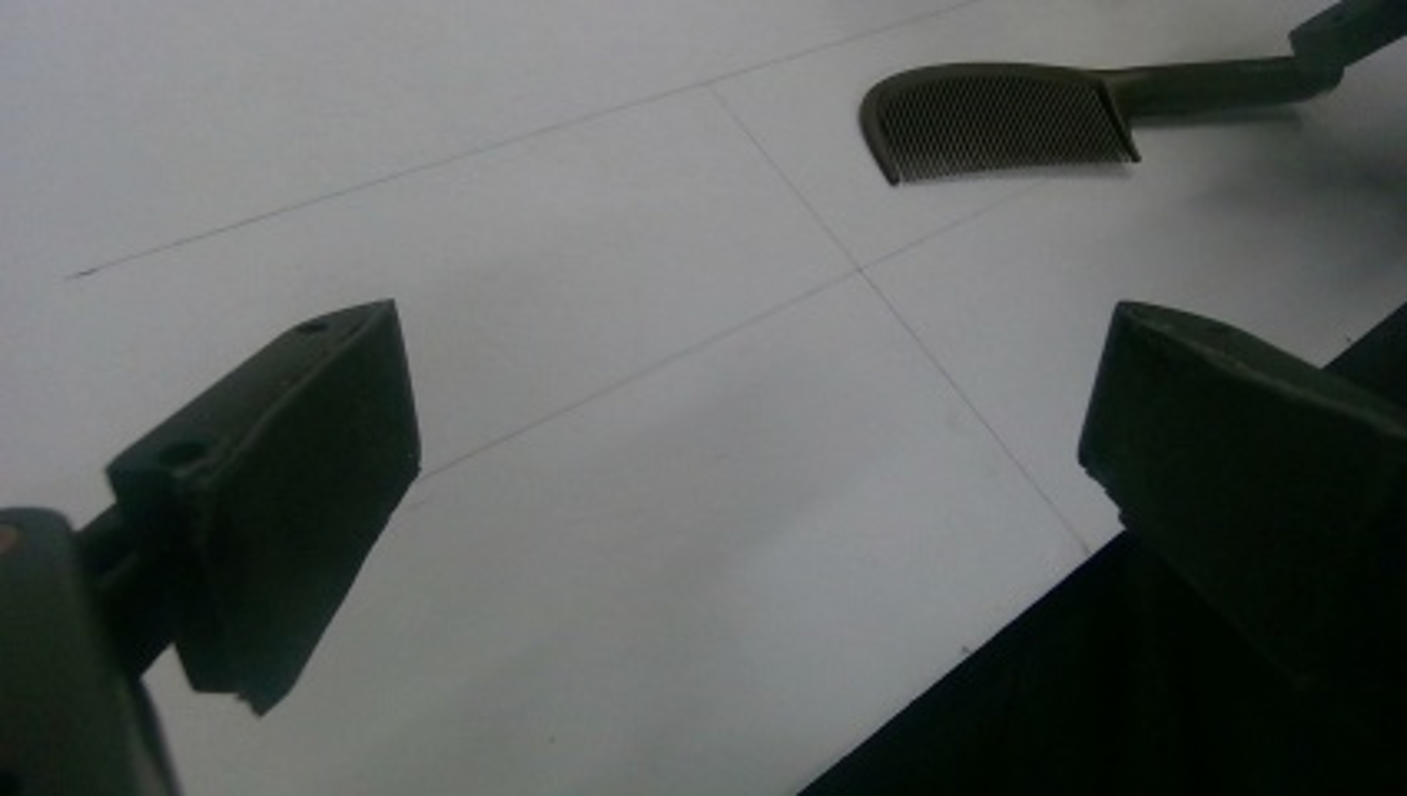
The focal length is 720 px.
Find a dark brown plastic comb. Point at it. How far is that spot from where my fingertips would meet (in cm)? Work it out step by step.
Where the fingertips would meet: pixel (735, 367), depth ~ 10.8 cm
Dark brown plastic comb: pixel (963, 117), depth ~ 27.2 cm
Ahead = object depth - fingertip depth = 27.2 - 10.8 = 16.4 cm
Right of the fingertips ~ 9.4 cm
Down from the fingertips ~ -10.2 cm
Total distance = sqrt(ahead**2 + right**2 + down**2) = sqrt(16.4**2 + 9.4**2 + (-10.2)**2) = 21.5 cm
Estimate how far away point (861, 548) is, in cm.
18.9
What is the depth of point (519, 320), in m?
0.201
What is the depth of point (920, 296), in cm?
23.2
